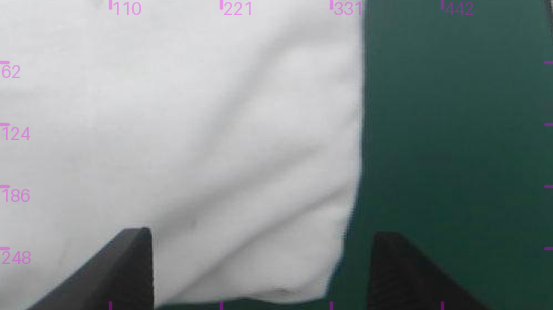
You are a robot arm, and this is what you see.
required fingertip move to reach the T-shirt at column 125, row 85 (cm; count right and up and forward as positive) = -5, 2, 8
